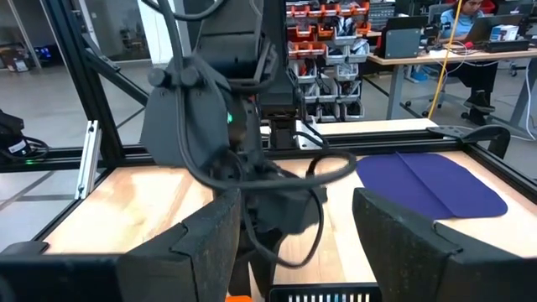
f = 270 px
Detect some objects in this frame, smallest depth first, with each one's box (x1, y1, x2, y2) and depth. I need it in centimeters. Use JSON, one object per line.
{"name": "purple cloth", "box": [357, 154, 508, 220], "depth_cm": 44.0}
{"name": "wooden desk", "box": [45, 119, 537, 284], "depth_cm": 44.8}
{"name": "black computer monitor", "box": [386, 16, 428, 30], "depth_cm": 182.5}
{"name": "orange object", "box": [357, 22, 372, 34], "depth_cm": 193.4}
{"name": "orange object", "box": [317, 24, 334, 38], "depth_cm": 193.8}
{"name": "gray storage bin", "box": [347, 40, 370, 63], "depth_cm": 194.0}
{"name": "orange object", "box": [295, 25, 314, 41], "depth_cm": 196.9}
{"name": "gray storage bin", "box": [325, 45, 348, 65], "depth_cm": 197.7}
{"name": "gray storage bin", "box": [334, 63, 359, 81], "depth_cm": 200.5}
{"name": "black computer monitor", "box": [465, 14, 524, 44], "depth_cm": 215.6}
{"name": "wooden desk", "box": [368, 49, 537, 128], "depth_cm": 230.2}

